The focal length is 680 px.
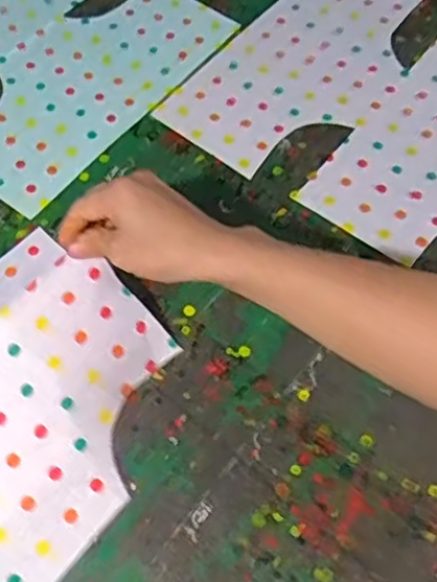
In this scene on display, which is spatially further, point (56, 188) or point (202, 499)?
point (56, 188)

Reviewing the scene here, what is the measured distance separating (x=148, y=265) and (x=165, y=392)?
11.2 centimetres

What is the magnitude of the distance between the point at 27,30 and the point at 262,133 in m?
0.285

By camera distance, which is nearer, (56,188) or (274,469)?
(274,469)

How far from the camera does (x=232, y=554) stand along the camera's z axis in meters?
0.486

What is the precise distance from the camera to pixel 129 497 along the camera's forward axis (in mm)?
494

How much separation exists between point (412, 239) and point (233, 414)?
22.8 cm

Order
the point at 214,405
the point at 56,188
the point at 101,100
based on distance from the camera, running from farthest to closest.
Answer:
the point at 101,100 > the point at 56,188 > the point at 214,405

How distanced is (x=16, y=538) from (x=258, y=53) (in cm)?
53.0

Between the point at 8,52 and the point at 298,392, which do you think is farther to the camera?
the point at 8,52

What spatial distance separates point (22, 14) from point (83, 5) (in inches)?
2.69

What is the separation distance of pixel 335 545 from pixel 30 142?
1.454 feet

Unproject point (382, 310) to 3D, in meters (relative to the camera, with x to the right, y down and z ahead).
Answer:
(0.100, 0.012, 0.437)

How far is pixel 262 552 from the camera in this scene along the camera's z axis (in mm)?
488

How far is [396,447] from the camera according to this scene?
1.750 feet

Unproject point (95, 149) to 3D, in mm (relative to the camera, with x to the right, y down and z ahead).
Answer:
(-120, -138, 648)

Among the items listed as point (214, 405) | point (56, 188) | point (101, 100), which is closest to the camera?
point (214, 405)

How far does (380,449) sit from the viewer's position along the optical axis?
20.93 inches

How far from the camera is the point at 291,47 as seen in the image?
0.725m

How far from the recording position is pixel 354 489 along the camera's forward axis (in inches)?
20.30

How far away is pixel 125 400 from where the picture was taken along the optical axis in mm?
523

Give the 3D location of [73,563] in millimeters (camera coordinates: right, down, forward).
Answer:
(-102, 191, 469)

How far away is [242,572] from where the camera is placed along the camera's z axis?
1.581ft
